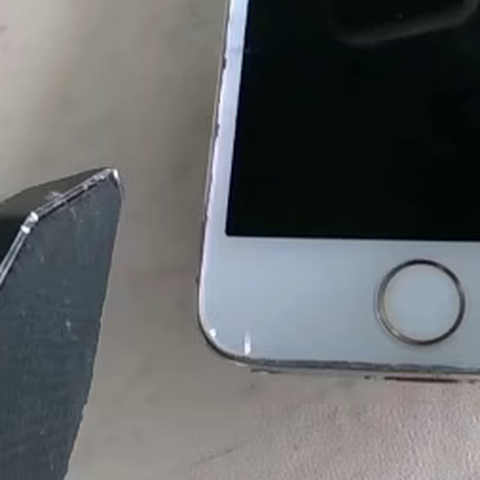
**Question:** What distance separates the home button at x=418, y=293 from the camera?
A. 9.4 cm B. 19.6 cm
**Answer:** A. 9.4 cm

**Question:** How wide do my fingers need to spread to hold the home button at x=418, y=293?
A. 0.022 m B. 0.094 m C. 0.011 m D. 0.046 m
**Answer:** C. 0.011 m

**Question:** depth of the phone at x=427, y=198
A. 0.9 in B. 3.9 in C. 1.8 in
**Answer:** B. 3.9 in

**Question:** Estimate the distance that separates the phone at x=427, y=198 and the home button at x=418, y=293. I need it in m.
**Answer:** 0.013 m

